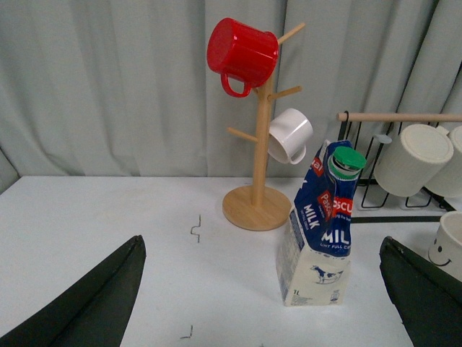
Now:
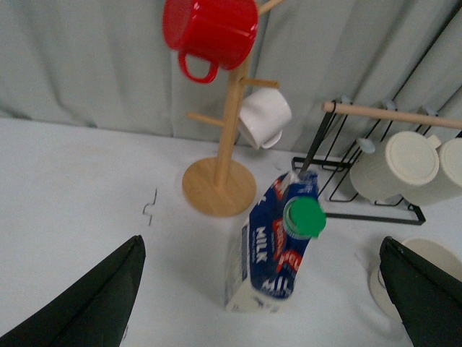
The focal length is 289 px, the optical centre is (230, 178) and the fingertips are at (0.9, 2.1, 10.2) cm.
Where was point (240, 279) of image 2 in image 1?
[297, 253]
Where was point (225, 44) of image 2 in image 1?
[256, 63]
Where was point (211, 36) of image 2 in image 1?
[245, 58]
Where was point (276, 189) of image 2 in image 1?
[315, 168]
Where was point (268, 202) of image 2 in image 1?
[309, 183]
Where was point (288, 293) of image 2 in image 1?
[346, 246]
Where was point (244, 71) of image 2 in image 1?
[270, 90]
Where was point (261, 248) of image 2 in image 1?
[312, 219]
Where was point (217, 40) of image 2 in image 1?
[250, 61]
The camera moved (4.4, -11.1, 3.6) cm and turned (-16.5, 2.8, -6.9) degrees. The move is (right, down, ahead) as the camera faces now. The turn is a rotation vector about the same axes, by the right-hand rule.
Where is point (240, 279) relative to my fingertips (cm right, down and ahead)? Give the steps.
Same point in image 1: (297, 253)
Lens distortion: small
Corrected for the turn = (297, 253) rotated by (16.5, -2.8, 6.9) degrees = (276, 174)
Parallax in y = 174 − 279 = -105 px
Pixels from centre = 174 − 178 = -4 px
Depth = (focal length × move down − pixels from centre × move ahead) ÷ parallax = (289 × (-11.1) − (-4) × 3.6) ÷ (-105) = (-3207.9 − (-14.4)) ÷ (-105) = -3193.5 ÷ (-105) = 30.4 cm
Right of the camera = (x − centre x) × depth ÷ focal length = (240 − 230) × 30.4 ÷ 289 = 1.1 cm
Down from the camera = (y − centre y) × depth ÷ focal length = (279 − 178) × 30.4 ÷ 289 = 10.6 cm
From the fingertips = (right, down, depth) − fingertips = (1.1, 10.6, 30.4) − (0.9, 2.1, 10.2) = (0.2, 8.5, 20.2) cm
Would closing now pinch that exact spot? no
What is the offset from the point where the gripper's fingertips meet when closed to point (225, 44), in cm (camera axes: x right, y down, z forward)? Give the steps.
Same point in image 1: (256, 63)
Lens distortion: small
Corrected for the turn = (256, 63) rotated by (16.5, -2.8, 6.9) degrees = (267, -44)
Parallax in y = -44 − 44 = -88 px
Pixels from centre = -44 − 178 = -222 px
Depth = (focal length × move down − pixels from centre × move ahead) ÷ parallax = (289 × (-11.1) − (-222) × 3.6) ÷ (-88) = (-3207.9 − (-799.2)) ÷ (-88) = -2408.7 ÷ (-88) = 27.4 cm
Right of the camera = (x − centre x) × depth ÷ focal length = (225 − 230) × 27.4 ÷ 289 = -0.5 cm
Down from the camera = (y − centre y) × depth ÷ focal length = (44 − 178) × 27.4 ÷ 289 = -12.7 cm
From the fingertips = (right, down, depth) − fingertips = (-0.5, -12.7, 27.4) − (0.9, 2.1, 10.2) = (-1.4, -14.8, 17.2) cm
Would closing now pinch that exact spot? no
